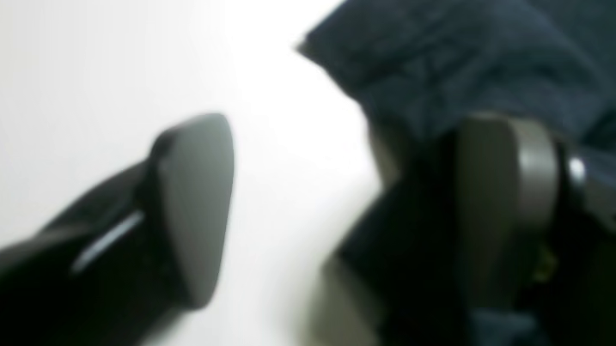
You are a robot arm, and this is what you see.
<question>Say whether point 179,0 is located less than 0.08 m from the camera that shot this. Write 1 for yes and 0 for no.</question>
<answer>0</answer>
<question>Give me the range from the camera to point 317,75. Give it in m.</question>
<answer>Around 0.119 m</answer>
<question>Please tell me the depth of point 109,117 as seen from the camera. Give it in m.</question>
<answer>Around 0.110 m</answer>
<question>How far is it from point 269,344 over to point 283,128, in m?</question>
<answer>Around 0.053 m</answer>
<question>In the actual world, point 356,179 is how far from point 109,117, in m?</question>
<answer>Around 0.059 m</answer>
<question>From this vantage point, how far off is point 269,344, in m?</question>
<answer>Around 0.114 m</answer>
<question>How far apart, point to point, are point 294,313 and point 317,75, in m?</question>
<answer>Around 0.060 m</answer>
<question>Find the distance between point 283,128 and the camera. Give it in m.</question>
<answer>Around 0.117 m</answer>
